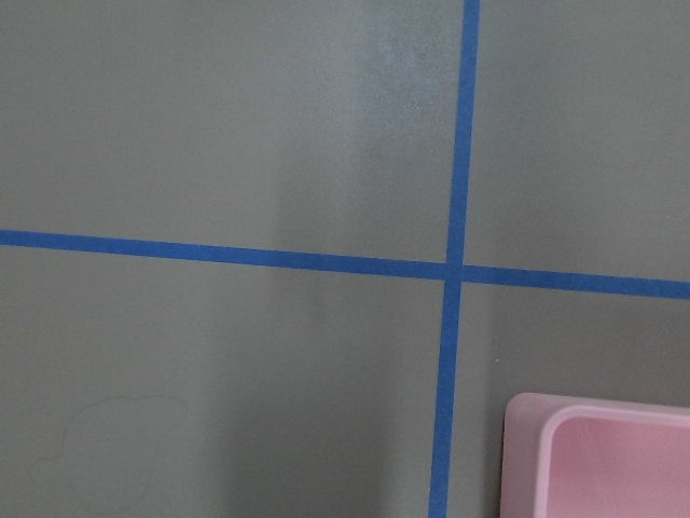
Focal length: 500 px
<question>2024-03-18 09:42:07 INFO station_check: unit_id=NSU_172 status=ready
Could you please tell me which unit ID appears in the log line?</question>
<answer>The unit ID in the log line is NSU_172.</answer>
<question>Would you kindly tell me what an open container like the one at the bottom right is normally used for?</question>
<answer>It is normally used for holding or storing things.</answer>
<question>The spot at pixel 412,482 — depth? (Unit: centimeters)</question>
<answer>~28.6 centimeters</answer>
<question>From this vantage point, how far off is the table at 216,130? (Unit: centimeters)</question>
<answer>~32.2 centimeters</answer>
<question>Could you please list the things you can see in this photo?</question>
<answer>I can see a grey surface with crossing blue lines and part of a pink container.</answer>
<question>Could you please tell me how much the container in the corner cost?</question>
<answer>Sorry, the photo can't tell me that.</answer>
